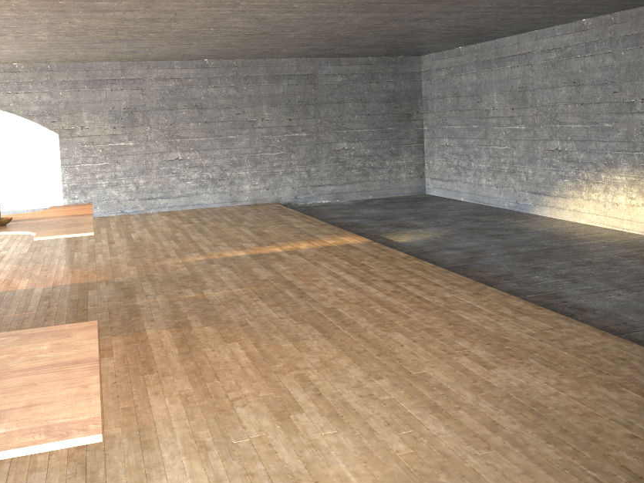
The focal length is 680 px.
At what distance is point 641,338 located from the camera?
4532mm

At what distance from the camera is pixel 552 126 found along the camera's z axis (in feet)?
30.3

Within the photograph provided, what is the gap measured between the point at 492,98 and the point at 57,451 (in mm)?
8867

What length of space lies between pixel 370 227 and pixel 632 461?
654 cm

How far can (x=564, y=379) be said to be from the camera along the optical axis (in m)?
3.71

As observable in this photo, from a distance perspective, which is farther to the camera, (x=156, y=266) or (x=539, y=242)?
(x=539, y=242)

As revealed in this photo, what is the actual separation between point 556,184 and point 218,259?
16.0ft

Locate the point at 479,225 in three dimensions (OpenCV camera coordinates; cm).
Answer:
(208, -22, 911)

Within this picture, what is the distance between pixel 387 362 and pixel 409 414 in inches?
27.8

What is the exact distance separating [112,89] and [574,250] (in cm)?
747

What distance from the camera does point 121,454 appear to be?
3.09 meters

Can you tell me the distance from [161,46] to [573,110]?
5550 millimetres

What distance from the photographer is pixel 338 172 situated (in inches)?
485

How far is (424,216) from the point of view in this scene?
10122mm

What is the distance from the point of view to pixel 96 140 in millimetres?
10869

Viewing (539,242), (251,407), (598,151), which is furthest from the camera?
(598,151)

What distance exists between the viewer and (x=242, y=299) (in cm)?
557

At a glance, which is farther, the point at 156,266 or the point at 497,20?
the point at 497,20

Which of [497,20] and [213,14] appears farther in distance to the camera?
[497,20]

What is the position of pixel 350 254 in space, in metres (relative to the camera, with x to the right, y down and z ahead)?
(0.30, 0.13, 7.20)

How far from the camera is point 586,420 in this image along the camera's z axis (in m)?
3.24

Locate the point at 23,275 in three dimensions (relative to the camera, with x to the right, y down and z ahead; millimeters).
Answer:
(-2983, 339, 6821)

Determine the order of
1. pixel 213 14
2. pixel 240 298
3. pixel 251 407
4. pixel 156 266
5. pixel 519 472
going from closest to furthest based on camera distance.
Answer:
1. pixel 519 472
2. pixel 251 407
3. pixel 240 298
4. pixel 213 14
5. pixel 156 266
